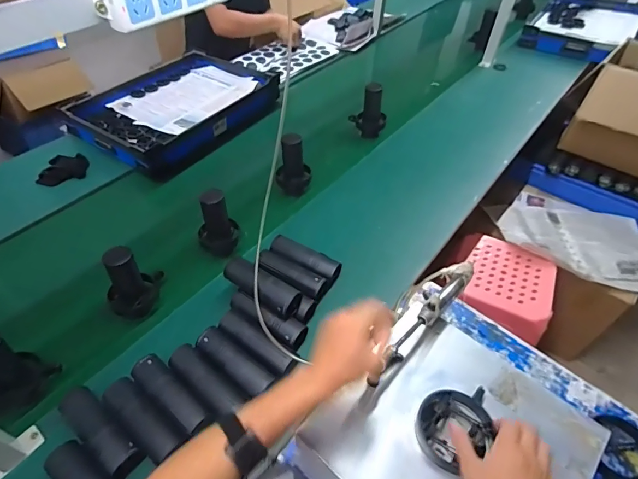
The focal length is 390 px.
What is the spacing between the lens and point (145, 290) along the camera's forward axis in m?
0.760

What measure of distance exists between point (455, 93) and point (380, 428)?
1.341m

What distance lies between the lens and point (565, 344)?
5.038 feet

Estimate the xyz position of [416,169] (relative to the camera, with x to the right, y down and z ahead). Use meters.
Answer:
(0.272, -0.199, 1.136)

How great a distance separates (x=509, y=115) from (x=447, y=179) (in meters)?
0.467

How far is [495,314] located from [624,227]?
2.393 feet

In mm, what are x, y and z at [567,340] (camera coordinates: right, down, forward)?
(904, 371, 1518)

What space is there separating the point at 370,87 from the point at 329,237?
0.511 meters

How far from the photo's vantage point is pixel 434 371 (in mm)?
606

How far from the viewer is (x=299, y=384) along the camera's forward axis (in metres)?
0.450

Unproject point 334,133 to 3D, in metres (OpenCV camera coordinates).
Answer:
(0.049, -0.364, 1.349)

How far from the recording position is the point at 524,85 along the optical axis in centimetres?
161.3

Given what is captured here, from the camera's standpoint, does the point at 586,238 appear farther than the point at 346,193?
Yes

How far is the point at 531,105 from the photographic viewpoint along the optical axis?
1497 millimetres

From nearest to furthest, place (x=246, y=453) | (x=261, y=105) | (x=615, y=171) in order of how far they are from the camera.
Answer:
(x=246, y=453)
(x=261, y=105)
(x=615, y=171)

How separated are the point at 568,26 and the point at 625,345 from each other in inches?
58.12

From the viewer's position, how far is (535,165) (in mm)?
1684

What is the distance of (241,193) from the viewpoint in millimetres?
1080

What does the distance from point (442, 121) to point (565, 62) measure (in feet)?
2.741

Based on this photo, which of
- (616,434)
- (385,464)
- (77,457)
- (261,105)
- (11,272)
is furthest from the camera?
(261,105)

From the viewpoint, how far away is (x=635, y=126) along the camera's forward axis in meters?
1.484

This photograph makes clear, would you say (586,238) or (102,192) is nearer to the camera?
(102,192)
